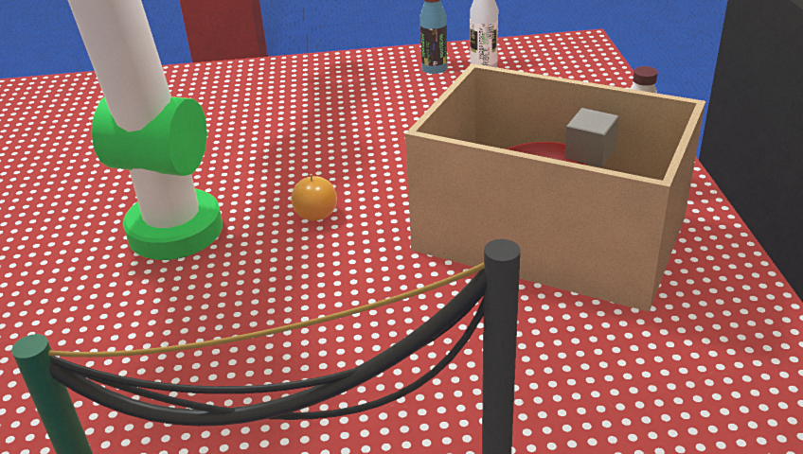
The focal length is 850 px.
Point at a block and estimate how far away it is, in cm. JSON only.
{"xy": [591, 137], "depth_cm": 100.2}
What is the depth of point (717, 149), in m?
1.721
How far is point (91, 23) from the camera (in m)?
0.902
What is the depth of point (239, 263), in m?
1.073
